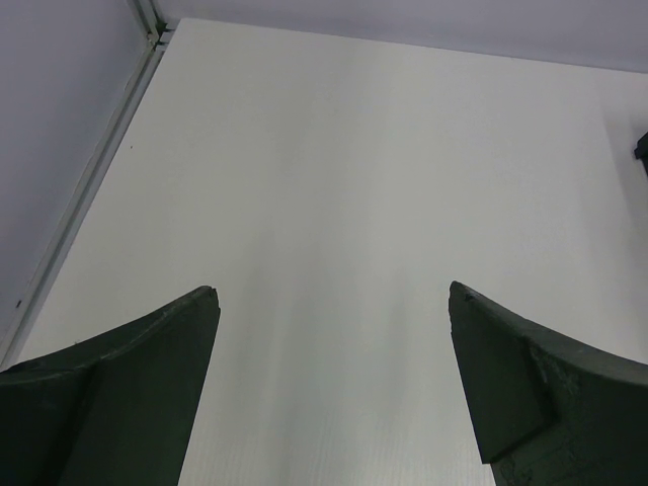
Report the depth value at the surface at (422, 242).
43.4 centimeters.
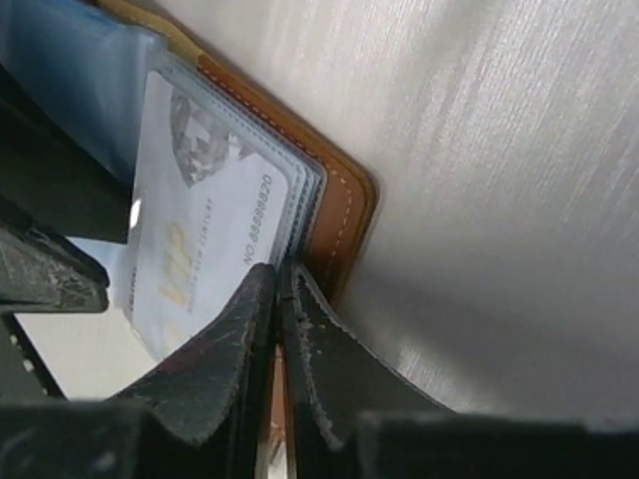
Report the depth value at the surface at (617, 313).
10.1 centimeters.
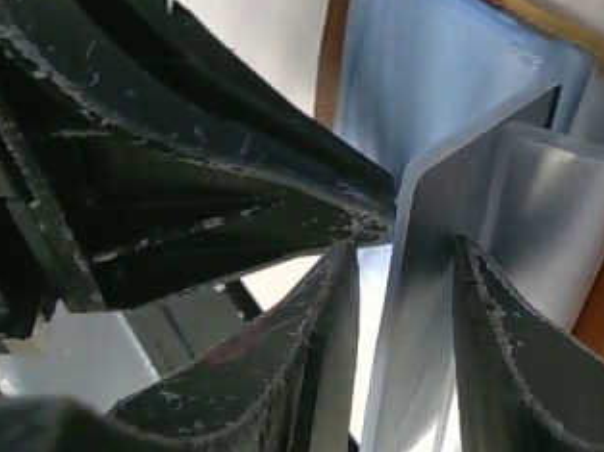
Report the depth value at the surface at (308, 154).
20.2 centimeters.
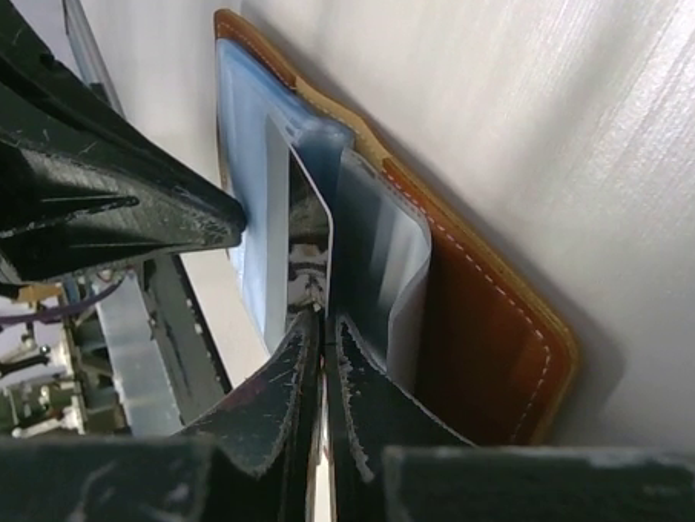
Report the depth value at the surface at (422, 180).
12.4 centimeters.
